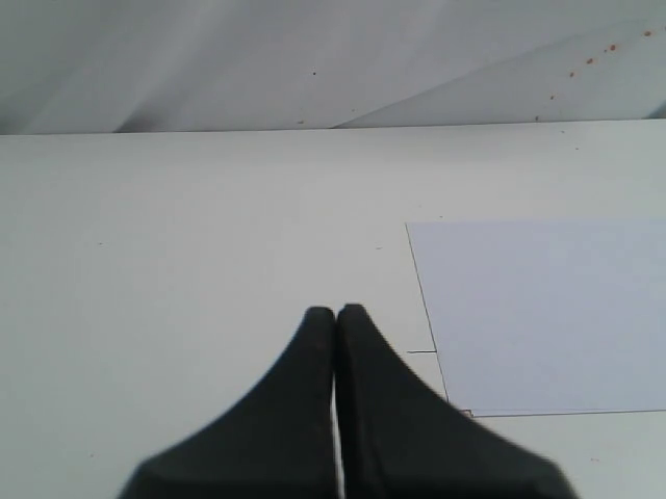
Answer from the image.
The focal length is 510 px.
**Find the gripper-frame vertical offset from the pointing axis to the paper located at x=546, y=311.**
Go 126 millimeters down.

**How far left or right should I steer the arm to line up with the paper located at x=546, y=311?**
It's 162 millimeters to the right.

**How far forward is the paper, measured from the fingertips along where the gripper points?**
It's 243 millimeters.

